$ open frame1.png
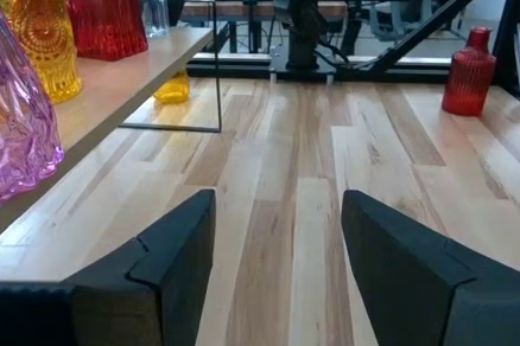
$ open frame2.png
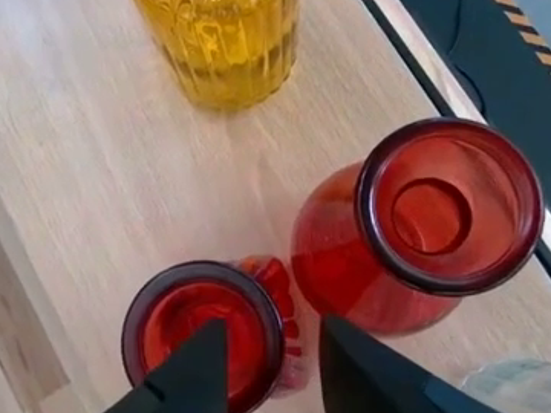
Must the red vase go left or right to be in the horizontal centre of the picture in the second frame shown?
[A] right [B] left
[B]

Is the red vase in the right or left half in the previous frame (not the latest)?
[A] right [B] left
[A]

